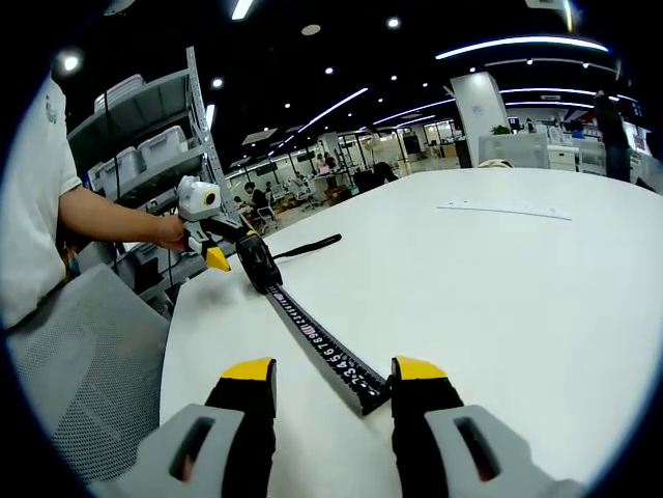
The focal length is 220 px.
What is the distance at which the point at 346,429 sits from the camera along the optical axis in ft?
0.354

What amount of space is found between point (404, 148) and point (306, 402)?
5.992m

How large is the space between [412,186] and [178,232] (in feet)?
2.431

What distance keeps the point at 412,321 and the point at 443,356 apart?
0.162 feet

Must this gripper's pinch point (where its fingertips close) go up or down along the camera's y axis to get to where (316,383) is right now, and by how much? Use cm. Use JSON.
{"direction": "down", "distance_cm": 3.7}

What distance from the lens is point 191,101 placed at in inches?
40.49

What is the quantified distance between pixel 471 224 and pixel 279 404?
1.185 feet

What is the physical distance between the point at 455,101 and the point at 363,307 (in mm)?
5818

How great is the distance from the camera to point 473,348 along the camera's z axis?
5.06 inches

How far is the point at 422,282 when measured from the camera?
0.225 meters

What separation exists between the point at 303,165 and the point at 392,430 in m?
6.049

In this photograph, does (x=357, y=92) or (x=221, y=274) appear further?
(x=357, y=92)

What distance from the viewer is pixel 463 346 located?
0.442 ft

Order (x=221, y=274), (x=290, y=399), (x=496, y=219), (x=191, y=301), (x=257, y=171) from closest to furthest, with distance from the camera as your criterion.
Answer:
(x=290, y=399), (x=496, y=219), (x=191, y=301), (x=221, y=274), (x=257, y=171)

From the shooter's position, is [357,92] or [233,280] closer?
[233,280]

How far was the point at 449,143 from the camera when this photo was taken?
4505 millimetres

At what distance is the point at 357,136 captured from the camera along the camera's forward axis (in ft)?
17.172

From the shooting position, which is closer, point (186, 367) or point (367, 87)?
point (186, 367)

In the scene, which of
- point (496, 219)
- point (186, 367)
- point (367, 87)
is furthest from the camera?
point (367, 87)

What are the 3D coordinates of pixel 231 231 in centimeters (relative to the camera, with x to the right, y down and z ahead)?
(-19.5, -4.7, 38.1)

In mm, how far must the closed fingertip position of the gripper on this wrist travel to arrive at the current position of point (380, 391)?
34

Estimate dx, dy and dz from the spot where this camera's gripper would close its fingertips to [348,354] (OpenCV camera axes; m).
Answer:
(0.007, 0.012, 0.029)

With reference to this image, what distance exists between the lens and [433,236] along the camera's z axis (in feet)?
1.050

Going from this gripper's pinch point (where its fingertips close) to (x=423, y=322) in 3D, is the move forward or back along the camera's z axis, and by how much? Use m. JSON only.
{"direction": "forward", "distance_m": 0.049}

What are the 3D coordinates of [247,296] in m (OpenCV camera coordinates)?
(-0.142, 0.064, 0.332)

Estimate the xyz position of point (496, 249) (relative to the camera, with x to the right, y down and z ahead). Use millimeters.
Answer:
(206, -9, 224)

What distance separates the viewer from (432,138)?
492.3 centimetres
